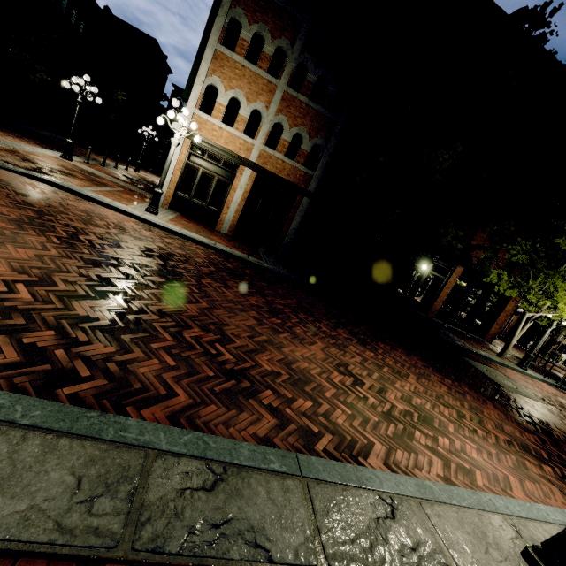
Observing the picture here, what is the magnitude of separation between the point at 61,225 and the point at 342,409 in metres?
6.31

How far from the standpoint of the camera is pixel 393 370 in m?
6.34

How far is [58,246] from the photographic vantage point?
4828 mm

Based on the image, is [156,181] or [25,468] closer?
[25,468]

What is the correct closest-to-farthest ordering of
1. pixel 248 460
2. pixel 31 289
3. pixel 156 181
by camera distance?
pixel 248 460, pixel 31 289, pixel 156 181

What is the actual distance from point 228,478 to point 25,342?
2275mm

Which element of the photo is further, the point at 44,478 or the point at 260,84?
the point at 260,84

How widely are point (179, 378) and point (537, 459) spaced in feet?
21.8

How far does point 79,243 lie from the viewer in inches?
208

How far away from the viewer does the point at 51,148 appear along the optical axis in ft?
50.6

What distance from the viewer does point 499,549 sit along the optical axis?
265 cm

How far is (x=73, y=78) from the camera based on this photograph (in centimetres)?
1203

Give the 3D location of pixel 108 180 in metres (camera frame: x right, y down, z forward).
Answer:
(-7.85, -4.59, 12.72)

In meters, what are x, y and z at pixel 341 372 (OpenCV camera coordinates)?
(1.05, 1.61, 5.07)

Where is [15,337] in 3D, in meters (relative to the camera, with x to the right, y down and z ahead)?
(-2.53, 0.51, 2.67)

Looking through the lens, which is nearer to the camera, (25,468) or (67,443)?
(25,468)

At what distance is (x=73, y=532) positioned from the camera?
4.87 feet

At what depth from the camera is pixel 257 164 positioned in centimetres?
1238

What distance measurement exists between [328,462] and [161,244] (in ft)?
21.9

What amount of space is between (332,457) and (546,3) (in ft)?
45.7

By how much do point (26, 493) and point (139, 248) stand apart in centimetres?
569

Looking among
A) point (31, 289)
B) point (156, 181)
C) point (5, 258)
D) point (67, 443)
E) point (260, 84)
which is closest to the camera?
point (67, 443)

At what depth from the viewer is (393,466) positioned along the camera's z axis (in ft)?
10.9
